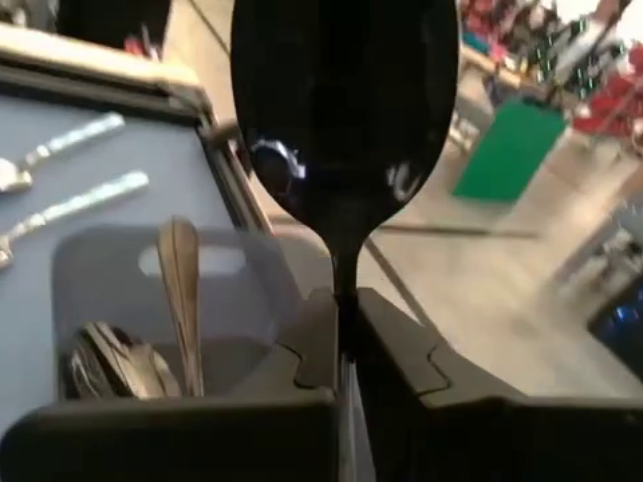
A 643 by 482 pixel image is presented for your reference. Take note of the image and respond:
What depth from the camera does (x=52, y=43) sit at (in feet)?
1.627

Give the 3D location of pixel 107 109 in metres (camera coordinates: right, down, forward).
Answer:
(-0.216, -0.133, 0.426)

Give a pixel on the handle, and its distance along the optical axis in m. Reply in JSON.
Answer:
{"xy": [339, 301], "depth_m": 0.098}

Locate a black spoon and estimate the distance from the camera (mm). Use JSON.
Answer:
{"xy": [344, 109], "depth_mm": 95}

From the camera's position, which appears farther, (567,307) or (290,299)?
(567,307)

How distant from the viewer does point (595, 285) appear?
9.025ft

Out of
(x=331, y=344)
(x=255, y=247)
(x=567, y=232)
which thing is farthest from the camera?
(x=567, y=232)

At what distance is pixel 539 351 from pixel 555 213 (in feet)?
6.502

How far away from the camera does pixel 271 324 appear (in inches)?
9.39

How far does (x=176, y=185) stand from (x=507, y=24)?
3.666 metres

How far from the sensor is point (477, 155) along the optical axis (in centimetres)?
291.1

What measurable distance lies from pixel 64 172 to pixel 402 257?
1.878 meters

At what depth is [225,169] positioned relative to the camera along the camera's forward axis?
1.354 feet

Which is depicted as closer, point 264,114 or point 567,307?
point 264,114

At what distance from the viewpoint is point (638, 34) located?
349.4cm

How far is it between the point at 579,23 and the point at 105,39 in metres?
3.377

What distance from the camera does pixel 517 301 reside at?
87.45 inches

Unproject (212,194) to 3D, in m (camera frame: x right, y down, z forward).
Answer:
(-0.100, -0.042, 0.394)

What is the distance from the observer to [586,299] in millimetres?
2548
